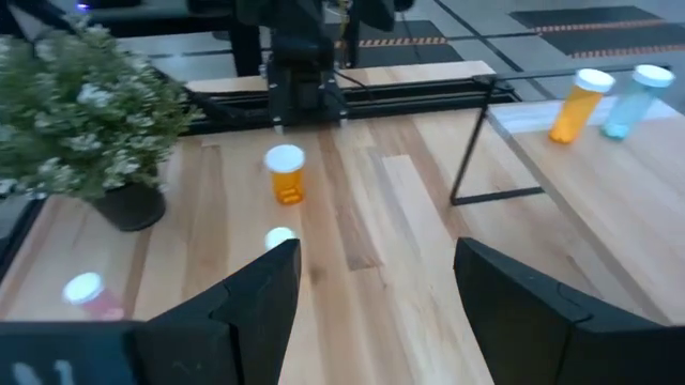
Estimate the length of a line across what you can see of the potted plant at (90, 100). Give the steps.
True size ≈ 14.9 cm
Edge pixels: (62, 194), (110, 35)
Size in the image = √((110 − 62)² + (194 − 35)²) = 166 px
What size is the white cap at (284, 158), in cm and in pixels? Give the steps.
True size ≈ 4.8 cm
Edge pixels: (264, 158), (304, 158)
Size in the image = 304 − 264 = 40 px
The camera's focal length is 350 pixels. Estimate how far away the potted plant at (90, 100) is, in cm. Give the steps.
Depth = focal length × true size ÷ size in the image = 350 × 14.9 ÷ 166 = 31.4 cm
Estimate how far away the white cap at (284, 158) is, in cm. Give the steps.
Depth = focal length × true size ÷ size in the image = 350 × 4.8 ÷ 40 = 42.0 cm
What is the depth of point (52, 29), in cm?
29.2
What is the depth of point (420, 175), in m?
0.500
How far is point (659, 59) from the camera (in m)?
2.847
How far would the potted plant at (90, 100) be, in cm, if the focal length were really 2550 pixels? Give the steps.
Depth = focal length × true size ÷ size in the image = 2550 × 14.9 ÷ 166 = 228.9 cm
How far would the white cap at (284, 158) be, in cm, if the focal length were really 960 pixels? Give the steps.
Depth = focal length × true size ÷ size in the image = 960 × 4.8 ÷ 40 = 115.2 cm
